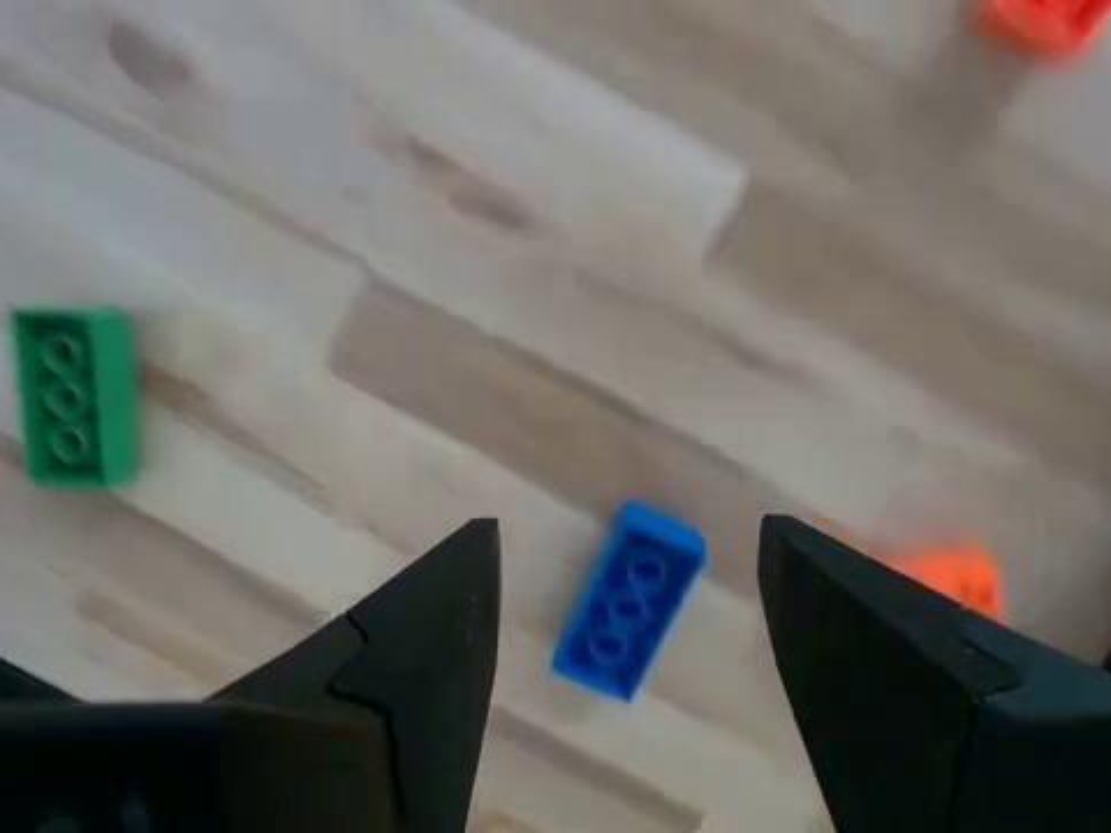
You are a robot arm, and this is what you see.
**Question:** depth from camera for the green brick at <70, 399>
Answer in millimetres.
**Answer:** 267 millimetres

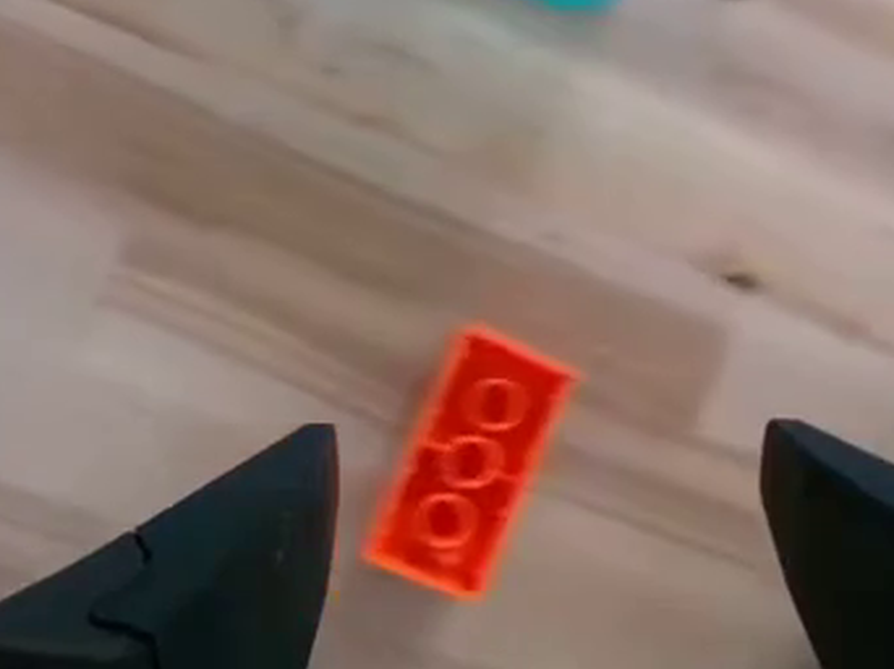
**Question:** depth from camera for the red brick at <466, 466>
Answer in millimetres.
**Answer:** 219 millimetres

